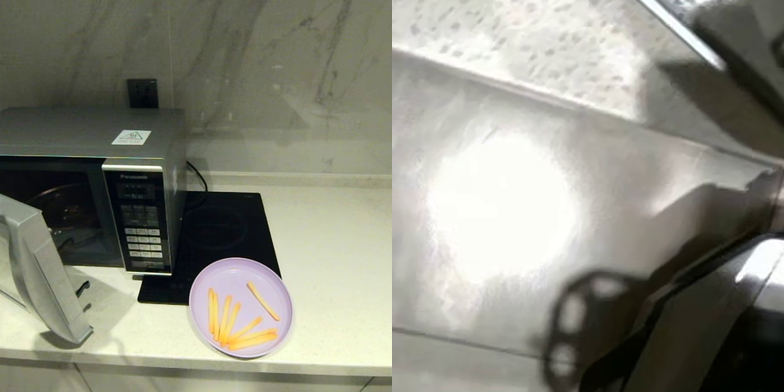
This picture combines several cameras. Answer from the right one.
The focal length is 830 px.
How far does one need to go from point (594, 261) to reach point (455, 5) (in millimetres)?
849

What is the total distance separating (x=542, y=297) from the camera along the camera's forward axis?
1.22 meters

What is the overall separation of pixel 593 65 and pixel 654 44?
0.03m

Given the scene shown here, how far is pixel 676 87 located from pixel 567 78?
0.05 meters

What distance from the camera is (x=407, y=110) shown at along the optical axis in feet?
3.92

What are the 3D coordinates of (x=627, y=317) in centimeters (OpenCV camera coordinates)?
(5.5, 17.3, 121.7)

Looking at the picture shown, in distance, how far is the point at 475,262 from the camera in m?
1.21

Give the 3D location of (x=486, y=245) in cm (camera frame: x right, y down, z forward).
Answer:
(-12.9, 6.9, 121.0)

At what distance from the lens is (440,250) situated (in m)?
1.21

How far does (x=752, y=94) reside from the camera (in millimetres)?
387

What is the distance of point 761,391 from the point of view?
41.26 inches

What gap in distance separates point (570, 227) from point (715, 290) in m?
0.26

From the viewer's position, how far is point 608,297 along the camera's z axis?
121.6 cm

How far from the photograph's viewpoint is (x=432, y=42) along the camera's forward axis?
38.3 centimetres

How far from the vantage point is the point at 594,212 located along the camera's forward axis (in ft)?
3.96

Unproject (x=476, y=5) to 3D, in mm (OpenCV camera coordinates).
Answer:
(-43, -79, 382)
